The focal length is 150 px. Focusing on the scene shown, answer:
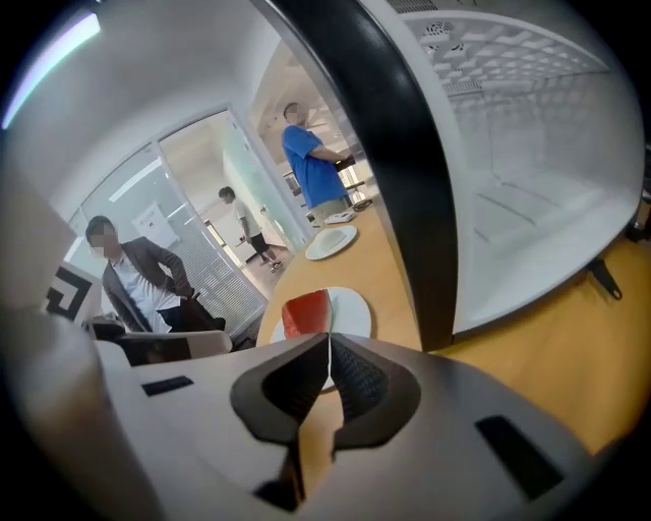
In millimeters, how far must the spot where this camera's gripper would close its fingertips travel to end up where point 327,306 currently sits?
81

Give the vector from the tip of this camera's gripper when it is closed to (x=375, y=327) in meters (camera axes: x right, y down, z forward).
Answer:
(0.061, 0.025, 0.058)

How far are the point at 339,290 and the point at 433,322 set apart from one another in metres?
0.164

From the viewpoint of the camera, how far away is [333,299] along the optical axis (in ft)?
0.744

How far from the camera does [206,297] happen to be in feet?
4.588

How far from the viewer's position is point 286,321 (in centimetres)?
15.5

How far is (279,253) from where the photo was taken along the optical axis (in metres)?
3.260

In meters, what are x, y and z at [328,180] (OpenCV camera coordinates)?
(-0.005, -0.572, 1.046)

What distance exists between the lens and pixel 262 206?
2264mm

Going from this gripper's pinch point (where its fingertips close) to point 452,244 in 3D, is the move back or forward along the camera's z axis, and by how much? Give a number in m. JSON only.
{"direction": "back", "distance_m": 0.055}

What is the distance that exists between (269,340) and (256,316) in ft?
5.979

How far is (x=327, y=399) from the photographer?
121 mm

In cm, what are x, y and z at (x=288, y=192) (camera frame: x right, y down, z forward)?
(-49.3, -81.2, 176.0)

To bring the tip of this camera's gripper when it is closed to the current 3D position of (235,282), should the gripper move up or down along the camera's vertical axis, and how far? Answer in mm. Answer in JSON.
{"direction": "down", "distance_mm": 208}

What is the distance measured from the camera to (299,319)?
0.513 ft

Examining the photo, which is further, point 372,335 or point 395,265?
point 395,265

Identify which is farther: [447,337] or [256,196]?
[256,196]

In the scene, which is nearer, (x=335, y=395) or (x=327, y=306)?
(x=335, y=395)

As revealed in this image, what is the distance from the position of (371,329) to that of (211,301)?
1.892 m

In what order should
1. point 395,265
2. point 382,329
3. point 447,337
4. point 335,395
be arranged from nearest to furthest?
point 447,337 → point 335,395 → point 382,329 → point 395,265

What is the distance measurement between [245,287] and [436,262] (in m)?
1.898

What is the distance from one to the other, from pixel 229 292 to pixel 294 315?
1.779 meters

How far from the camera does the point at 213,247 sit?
1.376 meters

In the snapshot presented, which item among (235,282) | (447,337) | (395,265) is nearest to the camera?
(447,337)

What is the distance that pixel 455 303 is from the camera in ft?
0.219

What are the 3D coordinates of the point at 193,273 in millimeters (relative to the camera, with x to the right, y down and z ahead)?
(-1402, 146, 1292)

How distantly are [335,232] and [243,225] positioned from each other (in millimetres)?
2401
